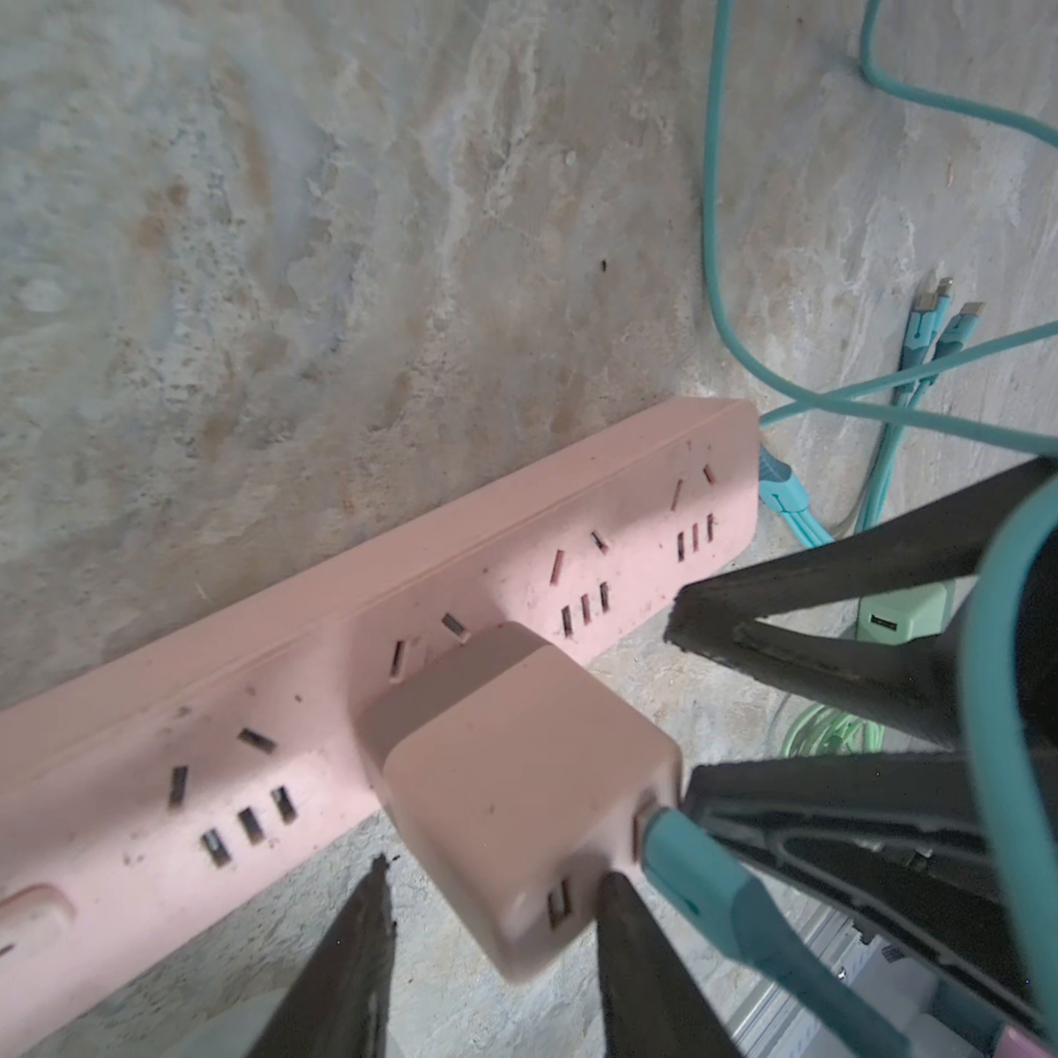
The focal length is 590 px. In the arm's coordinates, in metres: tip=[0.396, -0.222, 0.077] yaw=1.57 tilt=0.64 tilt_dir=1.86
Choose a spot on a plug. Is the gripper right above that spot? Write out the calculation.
Plug: at (516, 765)
Spot straight below the gripper: (494, 891)
Offset right in the picture ≈ 0.006 m
Offset up in the picture ≈ 0.018 m
Picture right, in the arm's axes = (cos(yaw), sin(yaw)) = (cos(1.57), sin(1.57)) = (0.001, 1.000)
Picture up, in the arm's axes = (-sin(yaw), cos(yaw)) = (-1.000, 0.001)
Move = offset right * picture right + offset up * picture up = 0.006 * (0.001, 1.000) + 0.018 * (-1.000, 0.001) = (-0.018, 0.006) m
Goal = tip + move = (0.396, -0.222) + (-0.018, 0.006) = (0.378, -0.216) m
Length of the move = sqrt((-0.018)^2 + 0.006^2) = 0.019 m
Lined up (within 0.02 m)? 0.019 < 0.02, so yes
